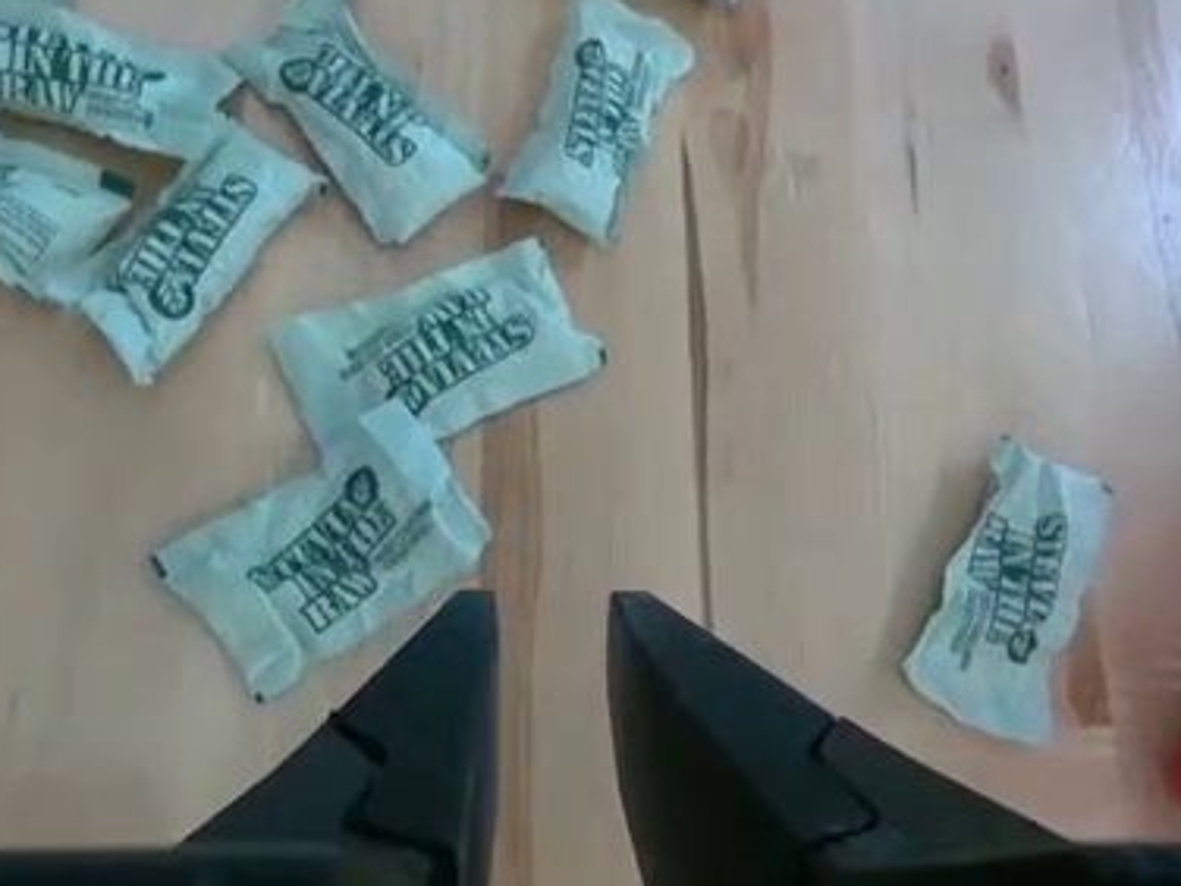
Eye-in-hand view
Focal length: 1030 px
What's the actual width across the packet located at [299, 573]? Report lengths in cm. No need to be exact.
3
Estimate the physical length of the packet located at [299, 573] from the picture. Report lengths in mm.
49
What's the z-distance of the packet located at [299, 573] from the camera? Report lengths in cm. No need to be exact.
18
